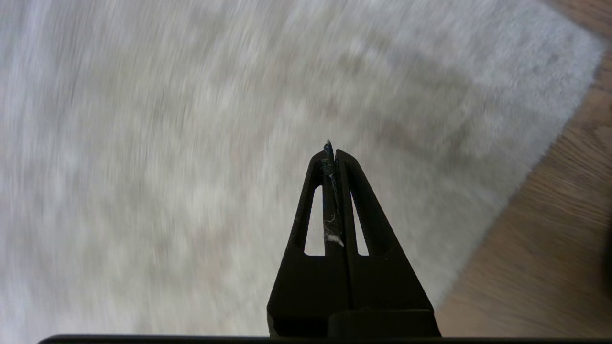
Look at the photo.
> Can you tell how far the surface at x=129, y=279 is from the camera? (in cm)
41.9 centimeters
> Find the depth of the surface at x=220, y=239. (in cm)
41.3 centimeters
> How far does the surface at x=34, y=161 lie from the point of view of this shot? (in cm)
37.7 centimeters
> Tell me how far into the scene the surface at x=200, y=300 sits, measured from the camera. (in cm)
43.2 centimeters
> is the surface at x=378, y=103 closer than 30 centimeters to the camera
no
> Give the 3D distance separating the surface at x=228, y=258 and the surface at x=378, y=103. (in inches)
11.2 inches
